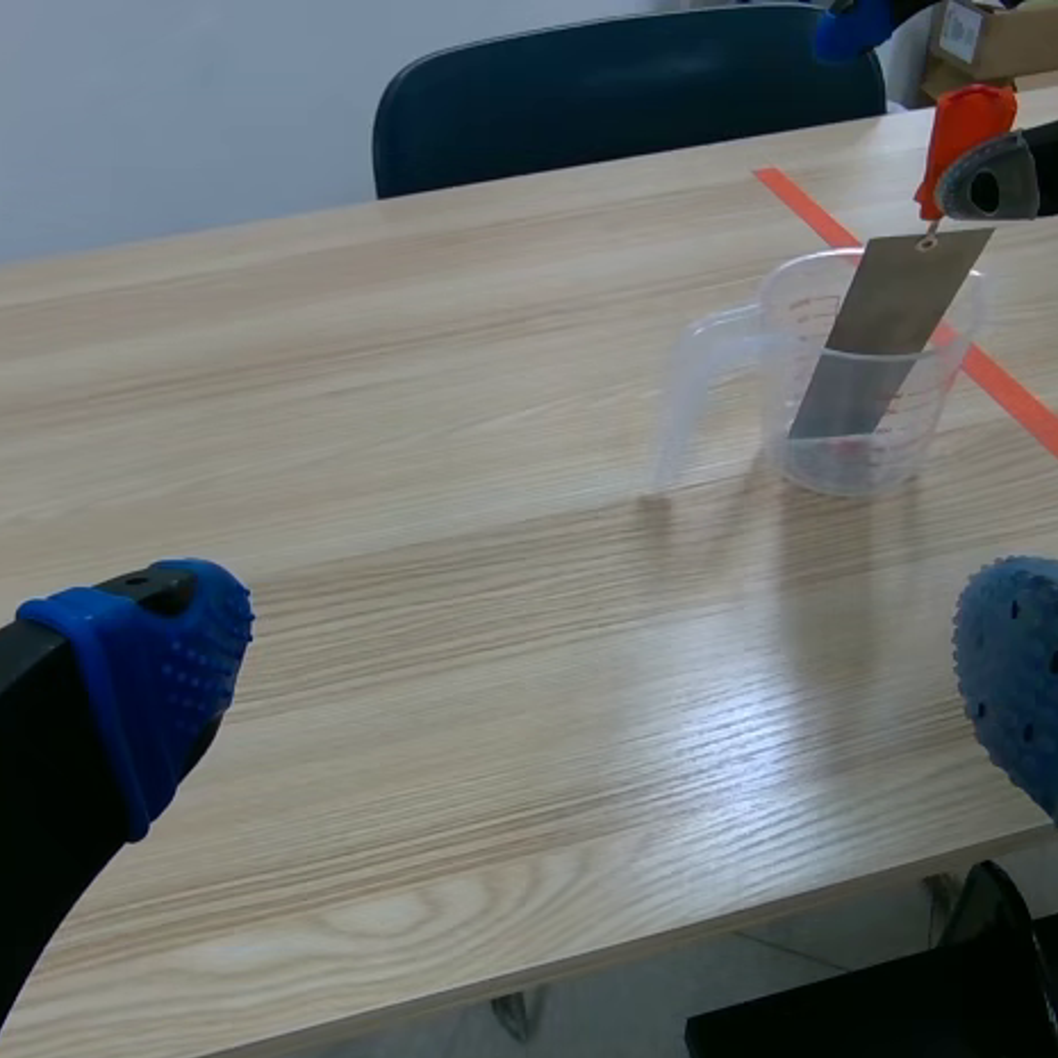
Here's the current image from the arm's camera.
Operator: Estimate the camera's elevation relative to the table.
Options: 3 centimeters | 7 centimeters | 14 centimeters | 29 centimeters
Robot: 29 centimeters
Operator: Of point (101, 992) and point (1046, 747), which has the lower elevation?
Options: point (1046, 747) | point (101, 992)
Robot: point (101, 992)
